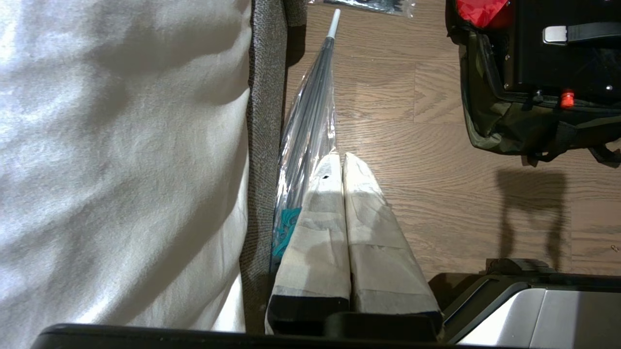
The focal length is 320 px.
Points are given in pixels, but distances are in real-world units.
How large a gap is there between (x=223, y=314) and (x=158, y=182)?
0.168 m

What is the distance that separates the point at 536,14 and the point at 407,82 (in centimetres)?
23.5

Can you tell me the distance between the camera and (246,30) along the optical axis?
28.5 centimetres

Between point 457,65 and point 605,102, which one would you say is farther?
point 457,65

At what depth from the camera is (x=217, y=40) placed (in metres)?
0.215

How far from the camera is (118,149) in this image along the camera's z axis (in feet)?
0.420

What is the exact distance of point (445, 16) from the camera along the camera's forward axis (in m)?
0.665

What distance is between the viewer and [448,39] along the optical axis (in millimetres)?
660

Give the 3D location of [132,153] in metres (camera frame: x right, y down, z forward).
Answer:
(-0.078, -0.012, 0.136)

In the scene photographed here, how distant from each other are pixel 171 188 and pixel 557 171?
73.2 centimetres

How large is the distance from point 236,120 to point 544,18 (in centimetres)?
50.8

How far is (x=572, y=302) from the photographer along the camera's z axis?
1.137 feet

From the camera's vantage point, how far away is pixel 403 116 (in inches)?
25.50

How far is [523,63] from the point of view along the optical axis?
472 millimetres

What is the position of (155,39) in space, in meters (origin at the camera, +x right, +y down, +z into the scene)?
(-0.075, -0.067, 0.150)

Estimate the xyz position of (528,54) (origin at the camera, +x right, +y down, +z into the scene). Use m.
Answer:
(0.328, -0.191, 0.471)

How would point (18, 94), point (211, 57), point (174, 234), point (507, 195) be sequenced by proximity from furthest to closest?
point (507, 195) > point (211, 57) > point (174, 234) > point (18, 94)

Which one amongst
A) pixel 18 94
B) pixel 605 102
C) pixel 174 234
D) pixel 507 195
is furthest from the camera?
pixel 507 195

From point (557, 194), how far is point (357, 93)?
44.6 cm

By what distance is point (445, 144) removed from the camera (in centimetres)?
63.8

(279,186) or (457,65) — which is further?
(457,65)

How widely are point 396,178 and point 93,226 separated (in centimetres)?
57.8

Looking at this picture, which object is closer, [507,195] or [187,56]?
[187,56]
